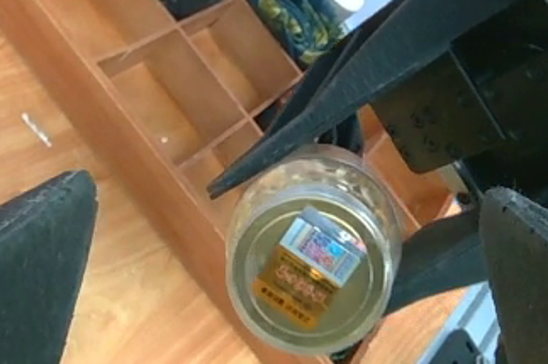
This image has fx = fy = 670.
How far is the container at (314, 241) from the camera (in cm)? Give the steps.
True size ≈ 4.3 cm
Edges: (228, 250), (399, 250)
Apparent size = 399 − 228 = 171 px
Depth = focal length × true size ÷ apparent size = 670 × 4.3 ÷ 171 = 16.8 cm
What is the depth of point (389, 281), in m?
0.159
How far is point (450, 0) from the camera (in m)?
0.187
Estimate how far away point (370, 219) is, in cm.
16.5
